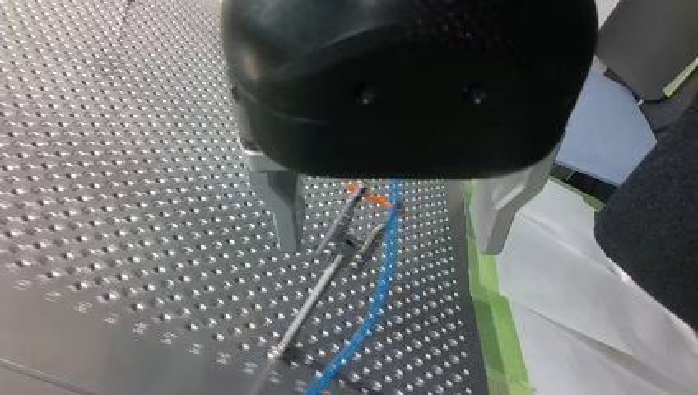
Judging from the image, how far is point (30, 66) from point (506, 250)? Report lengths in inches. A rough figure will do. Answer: 23 inches.
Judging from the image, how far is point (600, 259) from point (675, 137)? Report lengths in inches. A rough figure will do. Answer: 9 inches.
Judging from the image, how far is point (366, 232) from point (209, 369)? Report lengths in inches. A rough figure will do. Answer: 10 inches.
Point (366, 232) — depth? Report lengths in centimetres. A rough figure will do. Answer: 55 centimetres.
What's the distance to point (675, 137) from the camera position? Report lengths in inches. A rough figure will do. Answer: 33 inches.
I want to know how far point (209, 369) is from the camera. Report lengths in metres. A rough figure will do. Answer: 0.35 metres.
